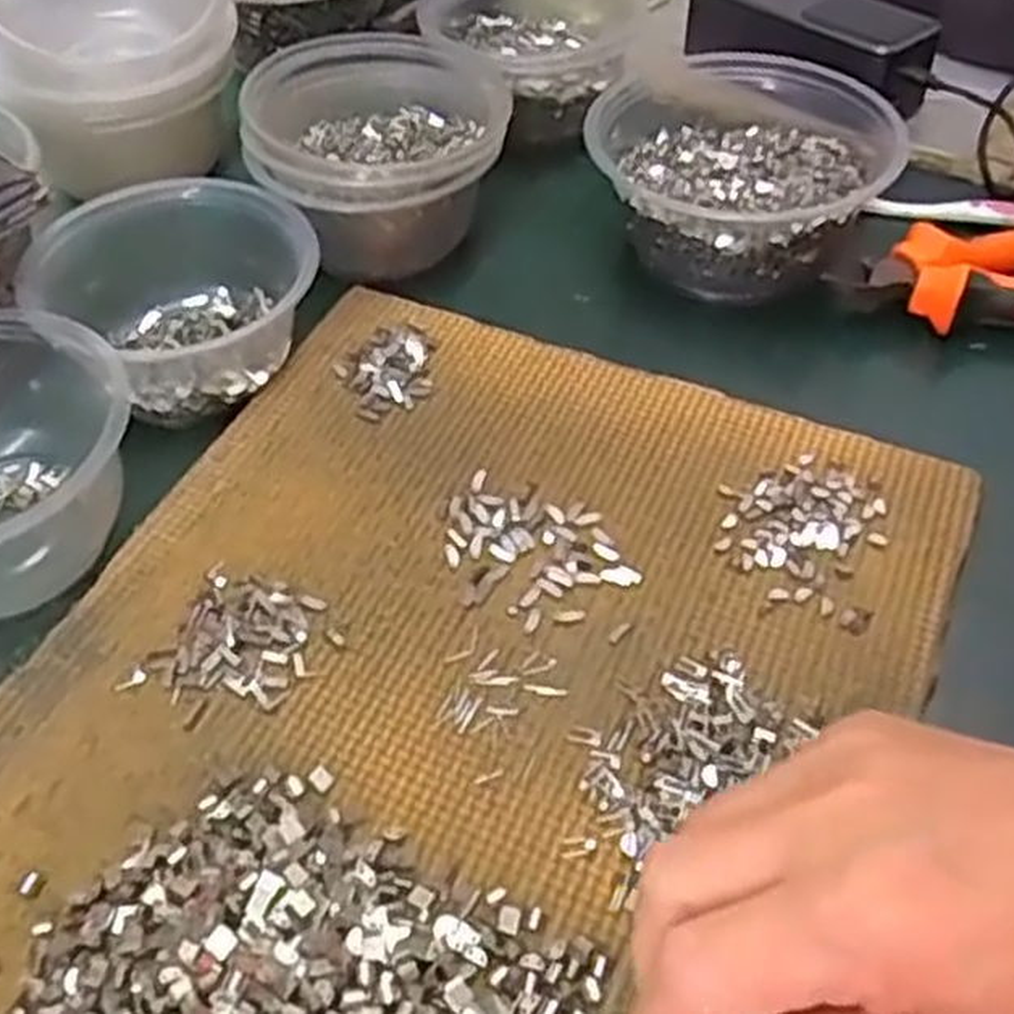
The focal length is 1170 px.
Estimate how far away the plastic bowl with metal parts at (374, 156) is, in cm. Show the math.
Edge pixels: (239, 124), (510, 124)
True size ≈ 12.5 cm
Size in the image = 510 - 239 = 271 px
Distance from the camera = focal length × true size / size in the image = 1170 × 12.5 / 271 = 54.0 cm
